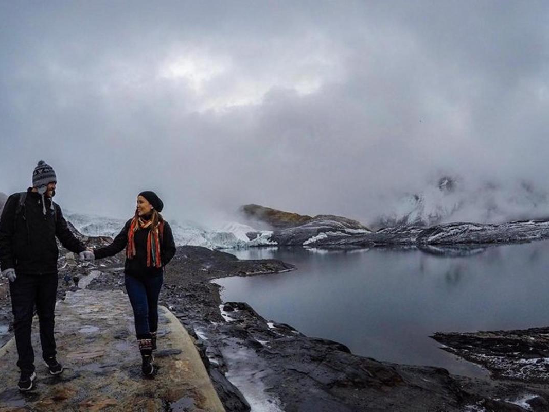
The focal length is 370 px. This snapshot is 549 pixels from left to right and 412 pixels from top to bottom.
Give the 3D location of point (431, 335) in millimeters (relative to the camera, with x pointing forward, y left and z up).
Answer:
(25036, -10572, -8707)

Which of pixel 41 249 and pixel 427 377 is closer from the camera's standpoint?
pixel 41 249

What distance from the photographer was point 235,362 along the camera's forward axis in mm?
9708

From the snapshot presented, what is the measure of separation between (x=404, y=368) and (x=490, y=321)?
64.3ft

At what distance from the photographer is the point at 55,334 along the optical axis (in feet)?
23.8

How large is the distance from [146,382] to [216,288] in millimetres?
40804

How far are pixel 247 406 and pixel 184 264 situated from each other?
59.6 m

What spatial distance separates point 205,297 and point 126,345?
76.5 feet

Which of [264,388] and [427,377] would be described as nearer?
[264,388]

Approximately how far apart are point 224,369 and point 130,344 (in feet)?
9.17

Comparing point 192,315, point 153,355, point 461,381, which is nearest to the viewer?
point 153,355

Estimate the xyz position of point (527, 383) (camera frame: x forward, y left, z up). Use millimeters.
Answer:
(14747, -9993, -7042)

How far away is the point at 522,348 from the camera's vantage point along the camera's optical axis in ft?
66.6

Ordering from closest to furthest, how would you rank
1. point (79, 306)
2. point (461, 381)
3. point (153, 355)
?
point (153, 355)
point (79, 306)
point (461, 381)

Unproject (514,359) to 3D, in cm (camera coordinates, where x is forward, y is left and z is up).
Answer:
(1880, -1212, -776)

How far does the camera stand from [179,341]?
6868 mm

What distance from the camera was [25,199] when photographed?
16.2ft

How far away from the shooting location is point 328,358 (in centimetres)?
1070

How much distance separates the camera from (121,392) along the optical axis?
4.74 m

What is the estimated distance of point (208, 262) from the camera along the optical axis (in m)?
70.1

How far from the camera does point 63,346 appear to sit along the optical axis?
660 cm

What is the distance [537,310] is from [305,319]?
63.1ft

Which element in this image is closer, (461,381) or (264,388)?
(264,388)
